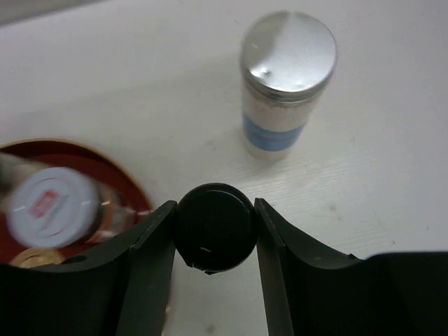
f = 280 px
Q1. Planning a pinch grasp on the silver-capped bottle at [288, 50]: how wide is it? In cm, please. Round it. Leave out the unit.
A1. 5

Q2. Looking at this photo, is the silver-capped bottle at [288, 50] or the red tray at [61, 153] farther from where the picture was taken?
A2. red tray

